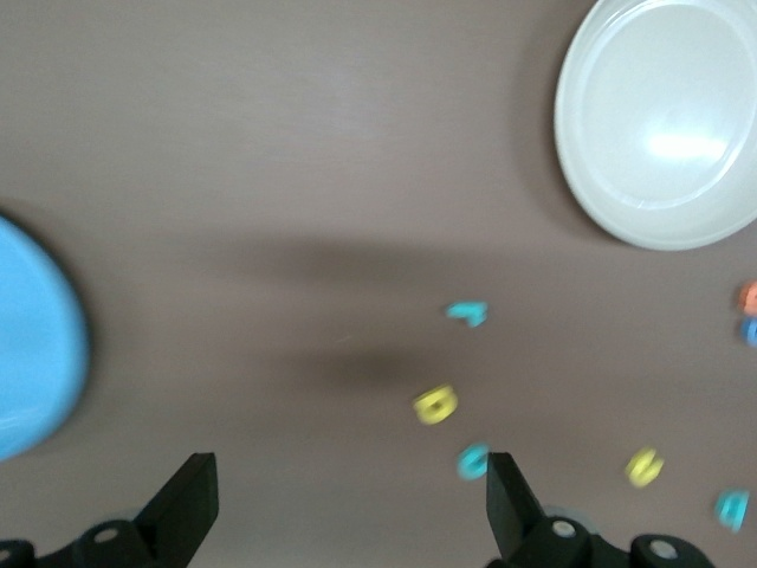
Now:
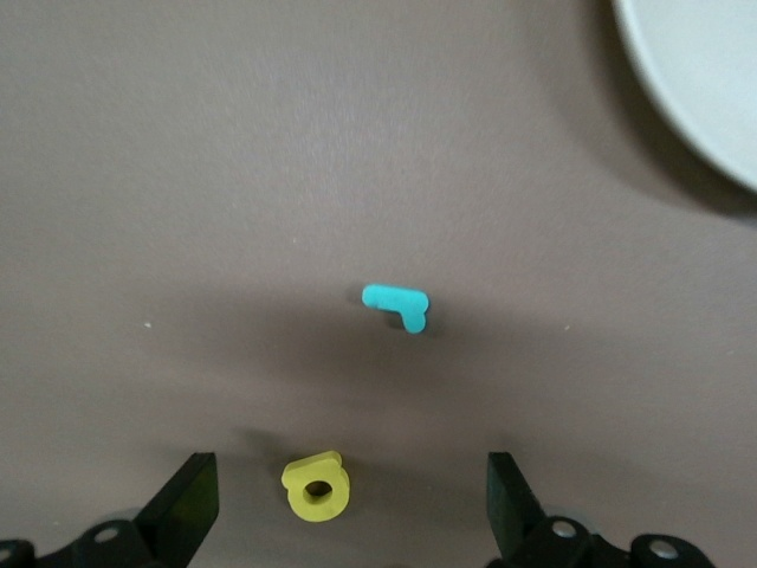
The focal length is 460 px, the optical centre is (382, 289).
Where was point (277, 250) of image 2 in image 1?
[401, 293]
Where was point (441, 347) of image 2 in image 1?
[487, 328]
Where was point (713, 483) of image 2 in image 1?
[626, 375]
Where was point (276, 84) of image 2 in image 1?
[393, 211]
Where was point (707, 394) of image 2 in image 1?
[620, 333]
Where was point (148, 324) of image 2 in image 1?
[340, 338]
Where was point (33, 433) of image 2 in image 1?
[287, 400]
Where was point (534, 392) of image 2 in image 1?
[534, 344]
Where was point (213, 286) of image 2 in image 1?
[371, 315]
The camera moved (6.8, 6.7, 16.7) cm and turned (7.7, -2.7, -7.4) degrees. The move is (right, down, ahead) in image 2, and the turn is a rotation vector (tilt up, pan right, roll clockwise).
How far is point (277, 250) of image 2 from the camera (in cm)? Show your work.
In image 1: (401, 293)
Lens distortion: small
Corrected for the turn = (401, 293) rotated by (-7.7, 2.7, 7.4) degrees = (418, 359)
Disparity in x = 418 - 277 = 141 px
Pixels from centre = 418 - 382 = 36 px
Depth = (focal length * move right - pixels from centre * move ahead) / disparity = (460 * 6.8 - 36 * 16.7) / 141 = (3128 - 601.2) / 141 = 2526.8 / 141 = 17.9 cm
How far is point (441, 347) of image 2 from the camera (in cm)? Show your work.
In image 1: (487, 328)
Lens distortion: small
Corrected for the turn = (487, 328) rotated by (-7.7, 2.7, 7.4) degrees = (503, 407)
Disparity in x = 503 - 441 = 62 px
Pixels from centre = 503 - 382 = 121 px
Depth = (focal length * move right - pixels from centre * move ahead) / disparity = (460 * 6.8 - 121 * 16.7) / 62 = (3128 - 2020.7) / 62 = 1107.3 / 62 = 17.9 cm
